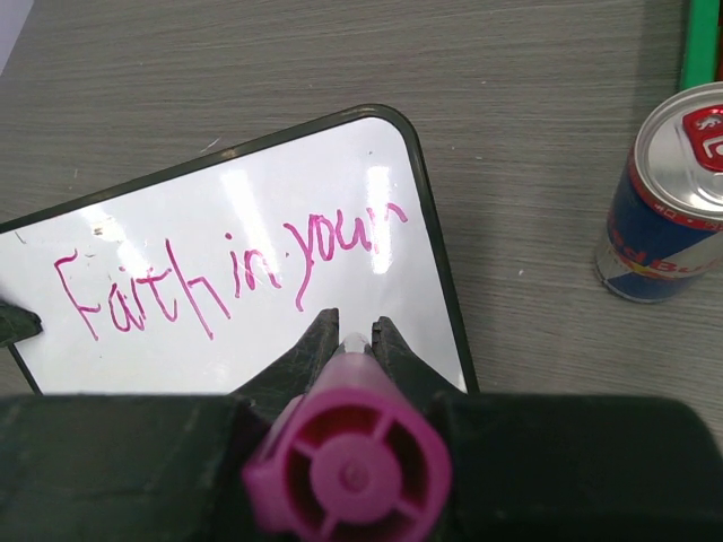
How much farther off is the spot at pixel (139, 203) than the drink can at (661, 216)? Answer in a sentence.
That's about 0.076 m.

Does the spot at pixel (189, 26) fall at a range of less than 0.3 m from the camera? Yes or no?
No.

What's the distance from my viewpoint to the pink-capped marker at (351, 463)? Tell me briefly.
0.049 m, roughly.

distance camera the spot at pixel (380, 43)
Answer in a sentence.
It's 0.382 m away.

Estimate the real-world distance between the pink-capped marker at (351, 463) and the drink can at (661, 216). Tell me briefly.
About 0.153 m, straight-line.

